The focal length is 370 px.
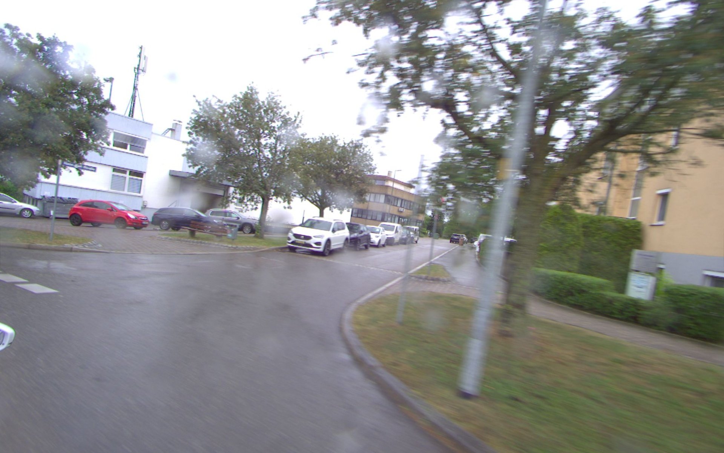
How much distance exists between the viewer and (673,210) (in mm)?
13402

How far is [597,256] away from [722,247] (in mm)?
4148

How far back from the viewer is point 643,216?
1529 centimetres

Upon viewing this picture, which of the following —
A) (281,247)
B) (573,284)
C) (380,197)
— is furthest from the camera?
(380,197)

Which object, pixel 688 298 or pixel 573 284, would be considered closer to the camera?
pixel 688 298

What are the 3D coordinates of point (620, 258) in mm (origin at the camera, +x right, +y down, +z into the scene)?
(10195, 828, 14761)

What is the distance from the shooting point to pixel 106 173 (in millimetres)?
29900

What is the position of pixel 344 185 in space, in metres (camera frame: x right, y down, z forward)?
(-1.28, -3.27, 24.56)

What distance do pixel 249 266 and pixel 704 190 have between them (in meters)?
14.7

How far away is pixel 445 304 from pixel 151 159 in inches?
1291

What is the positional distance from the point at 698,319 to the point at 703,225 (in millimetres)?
5958

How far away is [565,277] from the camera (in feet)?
35.6

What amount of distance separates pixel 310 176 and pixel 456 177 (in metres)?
19.0

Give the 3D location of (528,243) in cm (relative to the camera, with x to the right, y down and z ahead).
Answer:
(237, 9, 534)

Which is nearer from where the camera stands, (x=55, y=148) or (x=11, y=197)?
(x=55, y=148)

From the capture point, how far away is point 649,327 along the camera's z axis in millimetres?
8457

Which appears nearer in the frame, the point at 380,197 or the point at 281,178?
the point at 281,178

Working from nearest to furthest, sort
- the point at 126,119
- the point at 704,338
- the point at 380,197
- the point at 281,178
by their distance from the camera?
the point at 704,338 → the point at 281,178 → the point at 126,119 → the point at 380,197

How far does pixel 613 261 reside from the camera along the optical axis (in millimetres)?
14782

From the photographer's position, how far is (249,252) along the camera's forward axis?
48.5 feet

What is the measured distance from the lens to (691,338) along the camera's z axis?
7.74m

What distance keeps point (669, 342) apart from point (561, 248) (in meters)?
6.63

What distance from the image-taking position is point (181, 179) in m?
34.6
